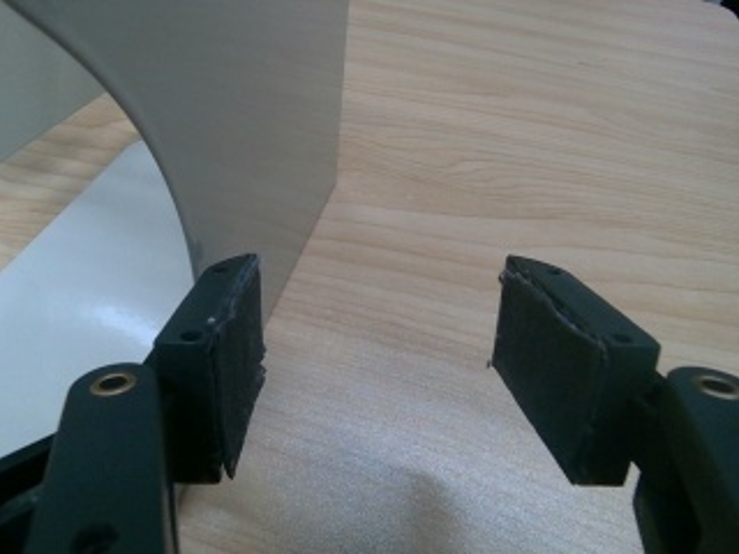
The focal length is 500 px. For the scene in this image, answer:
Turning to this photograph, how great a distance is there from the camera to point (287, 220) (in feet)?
0.51

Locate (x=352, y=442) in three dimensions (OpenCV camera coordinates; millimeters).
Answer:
(-5, 42, 128)

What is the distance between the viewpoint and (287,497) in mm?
117

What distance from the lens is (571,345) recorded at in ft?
0.26

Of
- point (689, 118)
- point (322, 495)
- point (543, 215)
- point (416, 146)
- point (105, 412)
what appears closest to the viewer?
point (105, 412)

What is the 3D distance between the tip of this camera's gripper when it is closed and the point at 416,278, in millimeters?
60

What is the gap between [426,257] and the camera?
0.18 meters

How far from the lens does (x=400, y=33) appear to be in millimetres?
317

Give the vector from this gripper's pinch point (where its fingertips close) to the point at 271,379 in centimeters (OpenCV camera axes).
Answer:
(-2.9, 2.2, 2.5)

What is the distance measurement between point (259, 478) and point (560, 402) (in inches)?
2.90

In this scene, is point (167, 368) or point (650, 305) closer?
point (167, 368)

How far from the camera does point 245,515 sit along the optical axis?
11.3 cm

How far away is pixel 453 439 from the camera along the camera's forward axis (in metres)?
0.13

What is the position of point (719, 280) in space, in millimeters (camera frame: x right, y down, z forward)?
(125, 1, 187)

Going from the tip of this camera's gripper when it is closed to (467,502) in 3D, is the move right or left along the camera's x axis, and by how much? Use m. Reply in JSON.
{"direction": "right", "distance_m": 0.022}

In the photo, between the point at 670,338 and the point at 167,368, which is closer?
the point at 167,368

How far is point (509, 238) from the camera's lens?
0.19m

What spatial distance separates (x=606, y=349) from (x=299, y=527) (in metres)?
0.08

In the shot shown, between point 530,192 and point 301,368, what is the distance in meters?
0.13

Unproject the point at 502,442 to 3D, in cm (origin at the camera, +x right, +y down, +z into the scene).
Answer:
(3.5, 4.3, 13.3)

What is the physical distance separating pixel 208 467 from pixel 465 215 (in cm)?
14.8

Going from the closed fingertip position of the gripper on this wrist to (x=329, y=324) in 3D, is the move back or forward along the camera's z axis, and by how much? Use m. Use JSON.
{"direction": "forward", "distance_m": 0.041}

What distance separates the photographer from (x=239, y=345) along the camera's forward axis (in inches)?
3.24

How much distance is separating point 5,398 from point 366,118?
0.18 metres

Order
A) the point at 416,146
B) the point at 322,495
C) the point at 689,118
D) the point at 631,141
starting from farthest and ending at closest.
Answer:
the point at 689,118 → the point at 631,141 → the point at 416,146 → the point at 322,495

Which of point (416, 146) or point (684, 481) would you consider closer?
point (684, 481)

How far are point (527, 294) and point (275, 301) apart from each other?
3.41 inches
